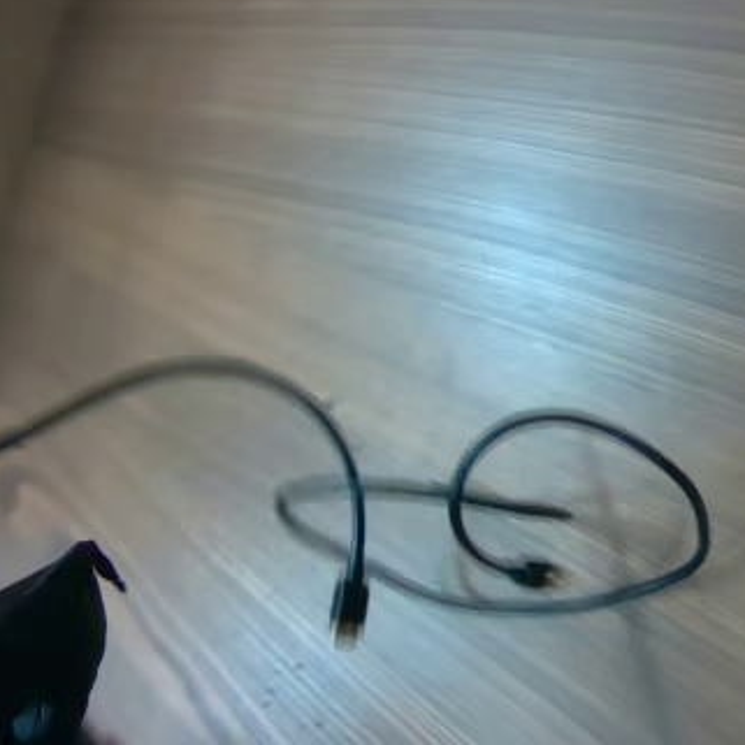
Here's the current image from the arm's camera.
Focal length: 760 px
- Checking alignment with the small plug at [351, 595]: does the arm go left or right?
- Left, I think.
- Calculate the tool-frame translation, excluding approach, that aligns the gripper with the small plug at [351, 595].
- Move 8.1 cm left and 29.8 cm down.
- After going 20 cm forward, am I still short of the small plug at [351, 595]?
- Yes
